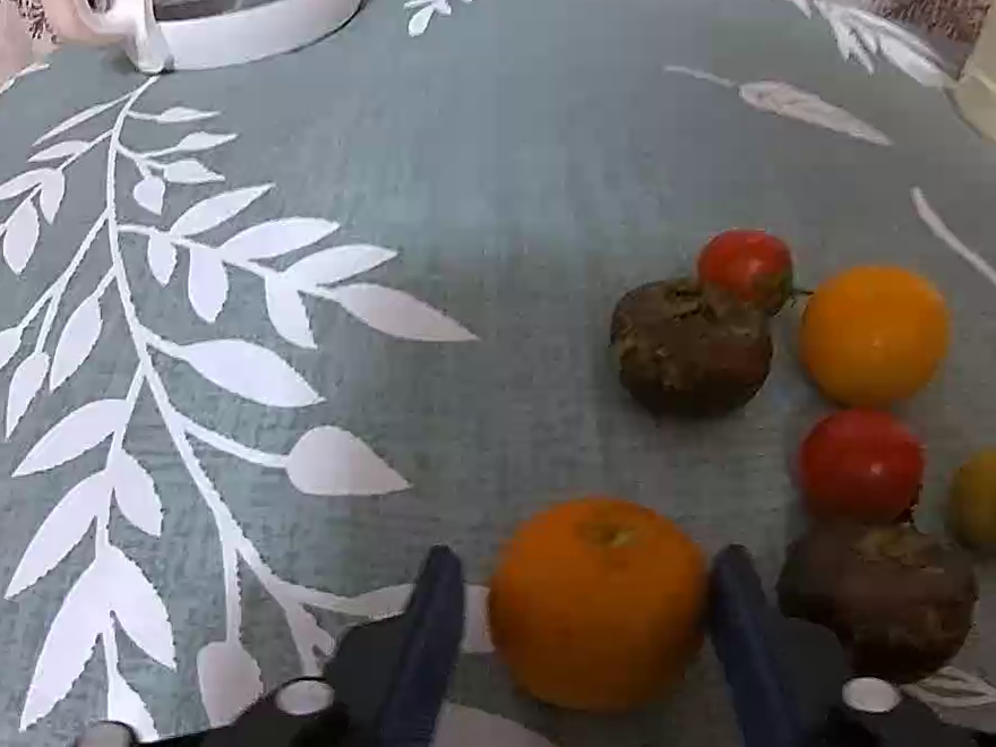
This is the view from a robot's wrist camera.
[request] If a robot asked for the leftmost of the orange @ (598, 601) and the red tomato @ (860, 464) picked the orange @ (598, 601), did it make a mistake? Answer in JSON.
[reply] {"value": "no"}
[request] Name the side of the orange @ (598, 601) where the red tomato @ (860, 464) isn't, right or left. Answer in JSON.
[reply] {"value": "left"}
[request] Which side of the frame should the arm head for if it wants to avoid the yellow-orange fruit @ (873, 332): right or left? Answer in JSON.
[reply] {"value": "left"}
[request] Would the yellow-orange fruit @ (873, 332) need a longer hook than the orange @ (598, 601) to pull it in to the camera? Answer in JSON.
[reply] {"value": "yes"}
